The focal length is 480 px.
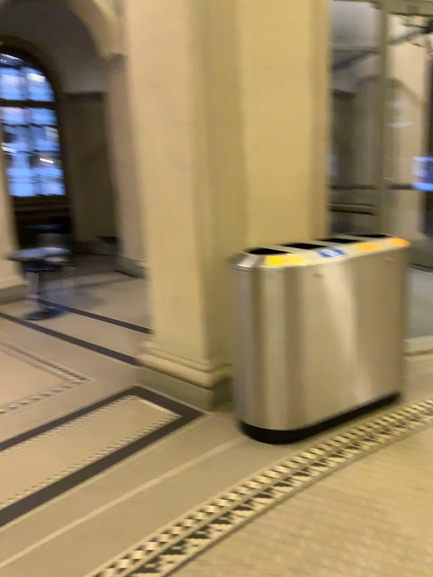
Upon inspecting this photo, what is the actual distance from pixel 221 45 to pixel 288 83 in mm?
531

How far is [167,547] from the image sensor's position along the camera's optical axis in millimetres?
1862

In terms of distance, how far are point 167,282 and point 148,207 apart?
48cm

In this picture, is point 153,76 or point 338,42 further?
point 338,42

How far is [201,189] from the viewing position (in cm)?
292

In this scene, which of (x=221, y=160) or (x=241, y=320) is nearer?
(x=241, y=320)

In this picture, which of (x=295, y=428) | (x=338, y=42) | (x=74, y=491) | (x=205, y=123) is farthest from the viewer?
(x=338, y=42)

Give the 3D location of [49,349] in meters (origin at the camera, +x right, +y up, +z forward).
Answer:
(-1.42, -0.58, 4.10)

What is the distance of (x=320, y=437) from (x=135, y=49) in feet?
8.01

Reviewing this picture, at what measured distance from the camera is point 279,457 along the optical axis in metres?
2.41

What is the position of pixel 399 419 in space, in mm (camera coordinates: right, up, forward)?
(1048, -783, 2732)

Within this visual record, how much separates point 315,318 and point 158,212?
115cm

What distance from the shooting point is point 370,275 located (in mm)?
2756

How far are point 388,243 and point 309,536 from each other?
64.7 inches

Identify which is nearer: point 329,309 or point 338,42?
point 329,309

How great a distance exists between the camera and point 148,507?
6.87ft

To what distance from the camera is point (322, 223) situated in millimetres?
3562

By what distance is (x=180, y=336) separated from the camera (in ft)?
10.1

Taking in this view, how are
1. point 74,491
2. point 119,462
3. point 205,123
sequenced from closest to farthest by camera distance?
point 74,491 < point 119,462 < point 205,123

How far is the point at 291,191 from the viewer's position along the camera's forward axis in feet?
10.5

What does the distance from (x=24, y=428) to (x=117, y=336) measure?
58.3 inches

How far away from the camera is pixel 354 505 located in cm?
204

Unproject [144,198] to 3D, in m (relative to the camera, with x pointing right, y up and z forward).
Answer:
(-0.45, 0.53, 3.02)
